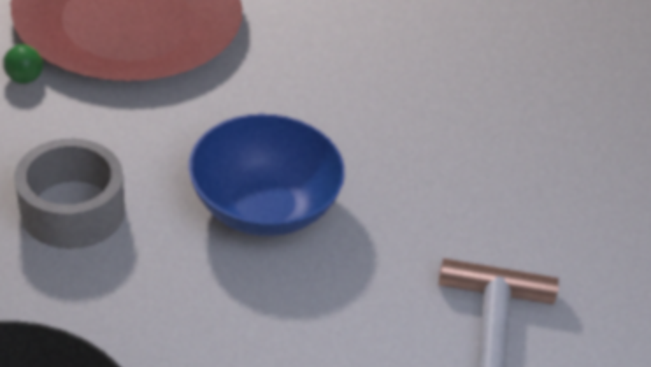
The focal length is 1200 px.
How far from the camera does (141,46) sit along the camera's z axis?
1324 millimetres

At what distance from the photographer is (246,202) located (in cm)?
117.5

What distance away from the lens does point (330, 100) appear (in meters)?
1.29

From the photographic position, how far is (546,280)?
43.56 inches

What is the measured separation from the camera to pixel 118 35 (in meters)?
1.33

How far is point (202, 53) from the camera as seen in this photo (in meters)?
1.30

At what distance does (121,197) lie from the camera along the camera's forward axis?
3.705 feet
